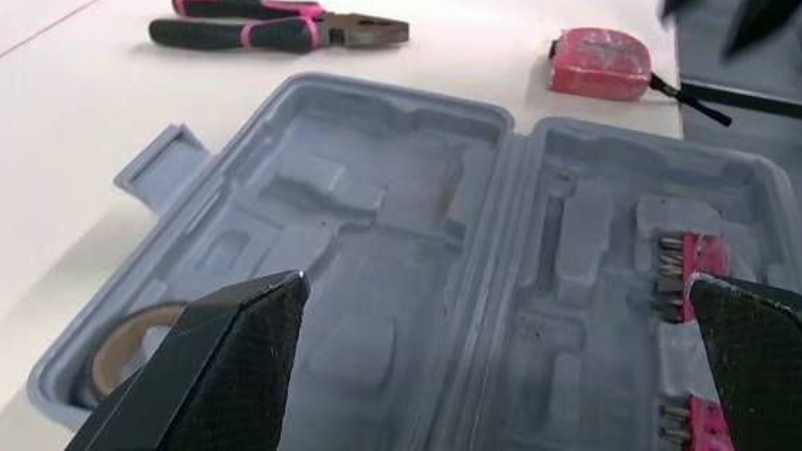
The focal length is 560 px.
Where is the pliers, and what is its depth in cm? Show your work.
Pixel: (285, 26)
Edges: (158, 19), (408, 27)
Apparent size = √((408 − 158)² + (27 − 19)²) = 250 px
Physical size ≈ 15.3 cm
Distance from the camera = focal length × physical size / apparent size = 560 × 15.3 / 250 = 34.3 cm
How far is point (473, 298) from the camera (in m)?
0.200
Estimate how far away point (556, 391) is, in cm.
18.6
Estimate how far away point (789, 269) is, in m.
0.224
